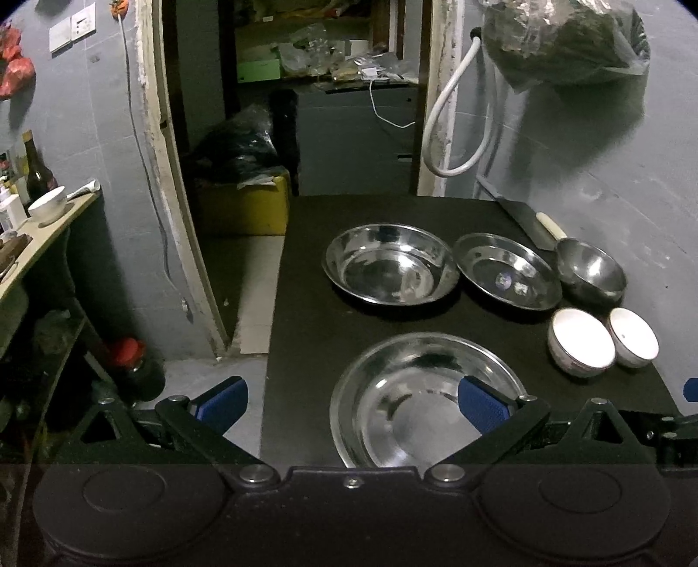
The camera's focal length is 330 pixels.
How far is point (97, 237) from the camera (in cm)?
78.8
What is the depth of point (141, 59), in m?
0.51
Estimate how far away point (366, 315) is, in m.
0.36
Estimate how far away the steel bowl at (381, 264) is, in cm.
40.9
